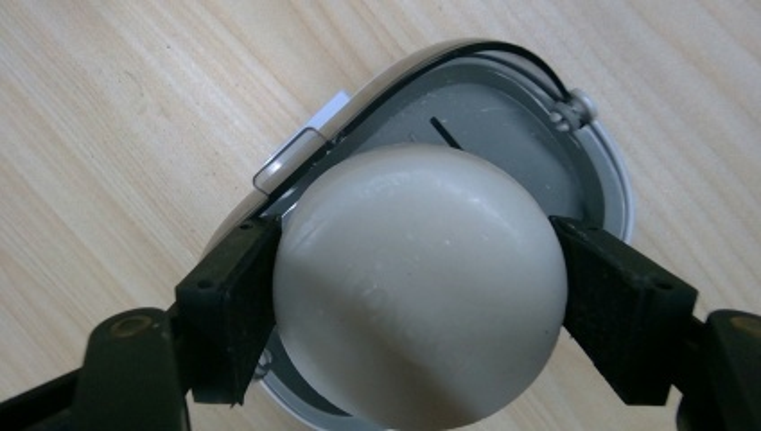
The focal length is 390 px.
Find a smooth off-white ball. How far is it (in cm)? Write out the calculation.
Position in the image: (419, 284)
Opposite edges: (273, 287), (566, 287)
Span in the image = 566 − 273 = 293 px
Actual span ≈ 5.9 cm
Depth = focal length × actual span ÷ span in the image = 390 × 5.9 ÷ 293 = 7.9 cm
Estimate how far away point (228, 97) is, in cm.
16.1
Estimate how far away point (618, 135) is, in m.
0.148
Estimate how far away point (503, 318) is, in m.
0.073
